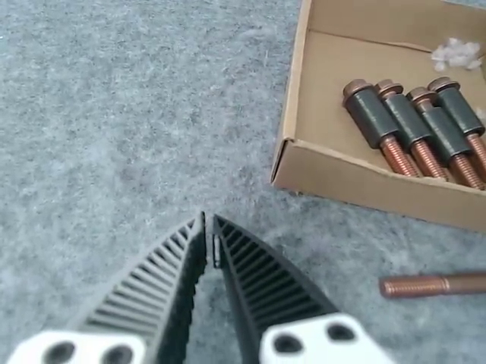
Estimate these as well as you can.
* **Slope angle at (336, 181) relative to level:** 86°
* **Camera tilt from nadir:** 32°
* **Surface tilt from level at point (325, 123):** 1°
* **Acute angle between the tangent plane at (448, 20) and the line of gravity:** 16°
